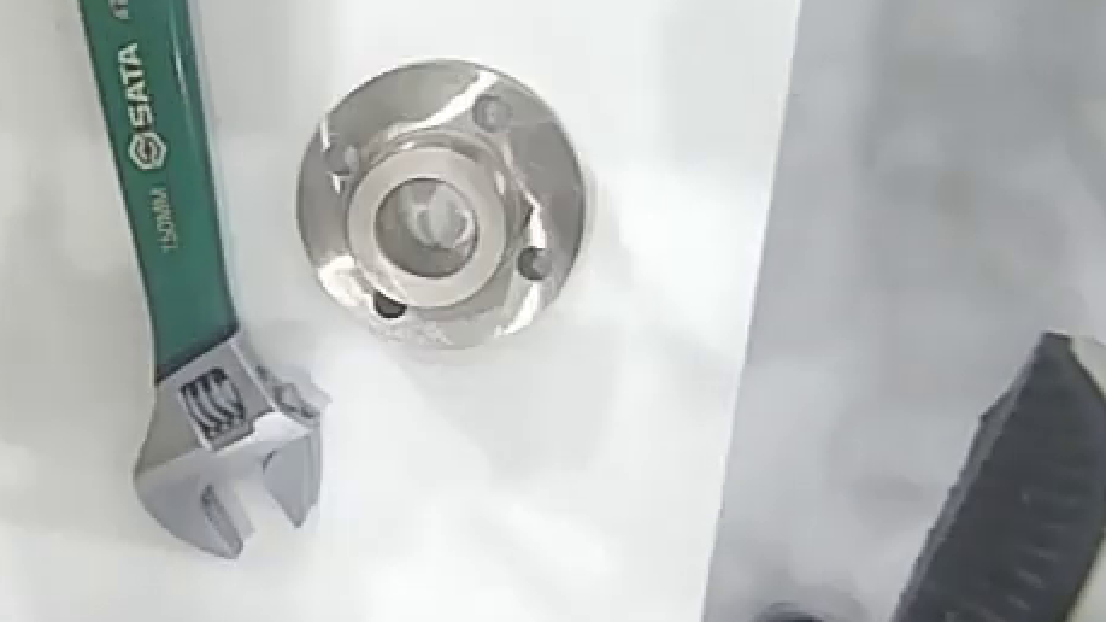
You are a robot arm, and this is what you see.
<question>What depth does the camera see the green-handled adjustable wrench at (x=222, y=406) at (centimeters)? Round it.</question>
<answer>That's 24 centimeters.</answer>
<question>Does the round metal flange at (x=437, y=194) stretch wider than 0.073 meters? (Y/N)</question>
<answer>N</answer>
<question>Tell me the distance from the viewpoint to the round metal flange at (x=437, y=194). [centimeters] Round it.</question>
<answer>22 centimeters from the camera.</answer>
